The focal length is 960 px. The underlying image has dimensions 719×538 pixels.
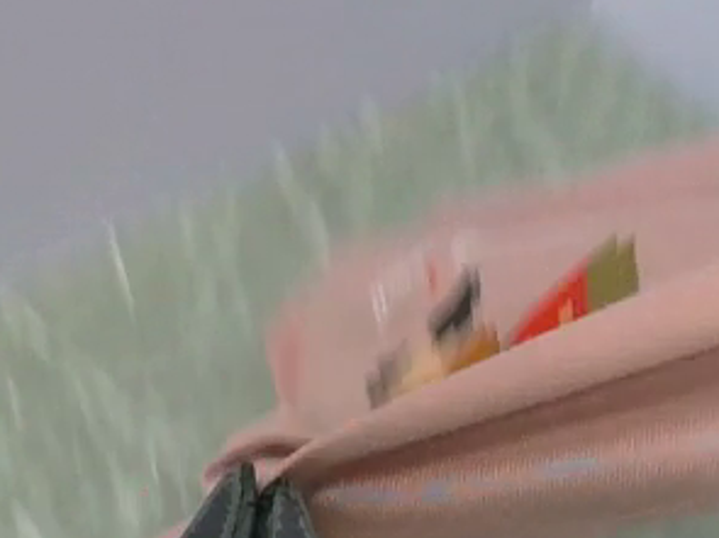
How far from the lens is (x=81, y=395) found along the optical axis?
59.4 cm

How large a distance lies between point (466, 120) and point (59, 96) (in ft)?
1.108

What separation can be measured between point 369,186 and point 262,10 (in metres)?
0.150

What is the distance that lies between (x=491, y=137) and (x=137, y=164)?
0.285 metres

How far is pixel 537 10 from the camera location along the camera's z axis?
2.944ft

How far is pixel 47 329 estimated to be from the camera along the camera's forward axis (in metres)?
0.627

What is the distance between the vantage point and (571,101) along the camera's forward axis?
0.832m

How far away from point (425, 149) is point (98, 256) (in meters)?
0.271

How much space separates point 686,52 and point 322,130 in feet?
1.104

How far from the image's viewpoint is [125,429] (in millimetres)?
580

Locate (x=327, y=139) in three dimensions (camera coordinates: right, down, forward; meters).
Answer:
(-0.026, -0.101, 0.776)

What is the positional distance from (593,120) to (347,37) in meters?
0.217

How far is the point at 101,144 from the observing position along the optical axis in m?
0.656

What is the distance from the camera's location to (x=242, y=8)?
669 mm

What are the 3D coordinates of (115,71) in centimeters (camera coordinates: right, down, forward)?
(-15.9, -12.7, 63.0)

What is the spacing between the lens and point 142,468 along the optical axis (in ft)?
1.845

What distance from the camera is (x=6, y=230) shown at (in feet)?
2.108

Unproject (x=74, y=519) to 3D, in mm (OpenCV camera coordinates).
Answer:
(-167, 146, 536)
